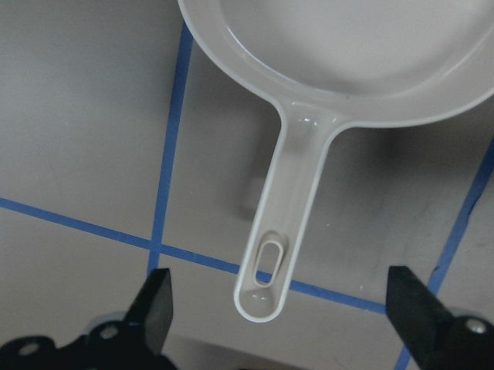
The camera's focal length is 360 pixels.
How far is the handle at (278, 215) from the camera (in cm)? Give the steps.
True span ≈ 13.1 cm
Edge pixels: (244, 316), (315, 112)
Apparent span = √((315 - 244)² + (316 - 112)²) = 216 px
Distance = focal length · true span / apparent span = 360 · 13.1 / 216 = 21.8 cm
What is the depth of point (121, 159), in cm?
30.1
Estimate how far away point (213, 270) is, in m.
0.320
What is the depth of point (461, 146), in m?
0.262
